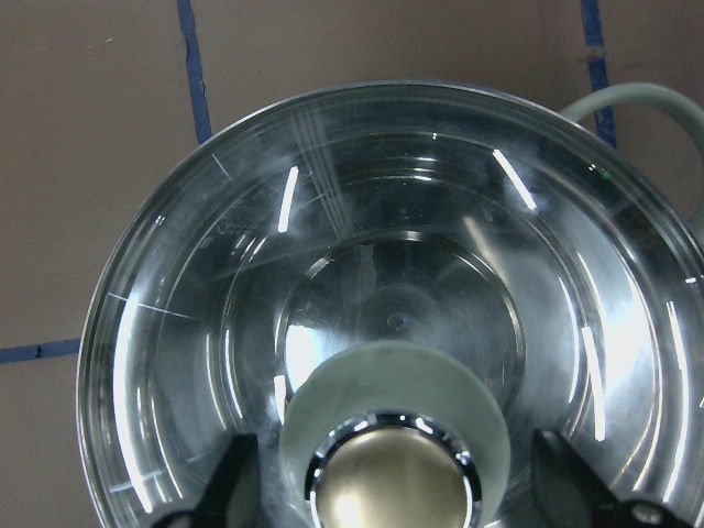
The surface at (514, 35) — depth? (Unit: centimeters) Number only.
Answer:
30.0
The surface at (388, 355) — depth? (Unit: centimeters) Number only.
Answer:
14.7
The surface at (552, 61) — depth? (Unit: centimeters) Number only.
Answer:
29.9
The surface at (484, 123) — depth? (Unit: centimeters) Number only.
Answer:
18.3
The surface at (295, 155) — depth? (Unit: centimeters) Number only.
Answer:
20.2
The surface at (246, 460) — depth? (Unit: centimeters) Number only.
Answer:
13.1
